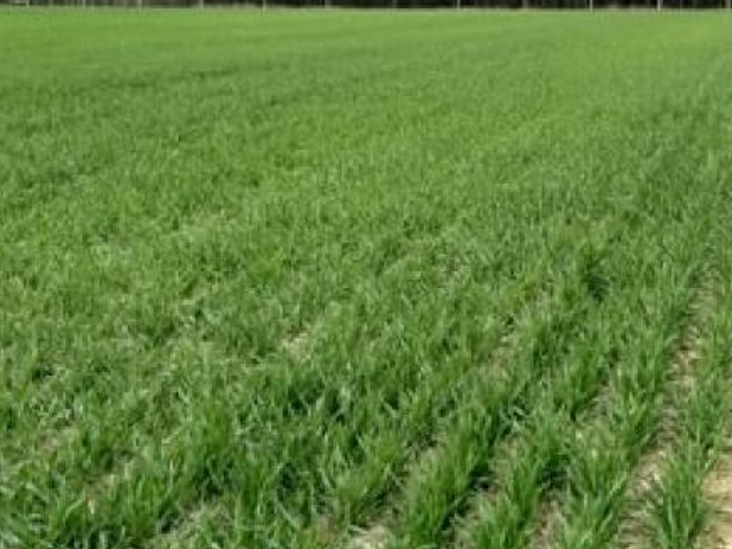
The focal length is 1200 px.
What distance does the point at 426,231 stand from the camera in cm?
1019

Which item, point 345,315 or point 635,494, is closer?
point 635,494

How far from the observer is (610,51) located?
3910cm

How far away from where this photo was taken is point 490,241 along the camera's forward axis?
377 inches

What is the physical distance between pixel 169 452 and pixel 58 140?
1186 centimetres

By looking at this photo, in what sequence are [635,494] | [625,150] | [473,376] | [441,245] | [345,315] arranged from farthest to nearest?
[625,150] > [441,245] > [345,315] > [473,376] > [635,494]

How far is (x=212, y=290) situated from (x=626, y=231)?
3689 mm

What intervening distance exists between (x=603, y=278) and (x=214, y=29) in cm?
5112

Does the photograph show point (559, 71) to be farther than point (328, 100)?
Yes

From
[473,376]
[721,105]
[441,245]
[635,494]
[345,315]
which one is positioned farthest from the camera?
[721,105]

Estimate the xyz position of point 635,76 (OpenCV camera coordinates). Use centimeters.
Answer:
(634, -465, 2756)

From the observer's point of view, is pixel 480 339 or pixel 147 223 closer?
pixel 480 339

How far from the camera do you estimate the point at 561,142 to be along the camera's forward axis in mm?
15950

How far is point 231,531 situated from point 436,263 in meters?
4.78

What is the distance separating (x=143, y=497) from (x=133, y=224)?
6.01m

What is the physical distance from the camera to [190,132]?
1743 centimetres

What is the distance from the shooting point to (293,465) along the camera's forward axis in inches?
200

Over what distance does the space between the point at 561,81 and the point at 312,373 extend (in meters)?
21.3

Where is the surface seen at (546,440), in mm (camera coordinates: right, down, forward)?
(781, 713, 5194)

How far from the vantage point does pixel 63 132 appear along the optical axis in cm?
1728

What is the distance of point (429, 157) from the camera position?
14543 mm

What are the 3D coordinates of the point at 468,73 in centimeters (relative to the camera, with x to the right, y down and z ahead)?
(256, -500, 2947)

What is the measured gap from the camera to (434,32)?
5528 cm
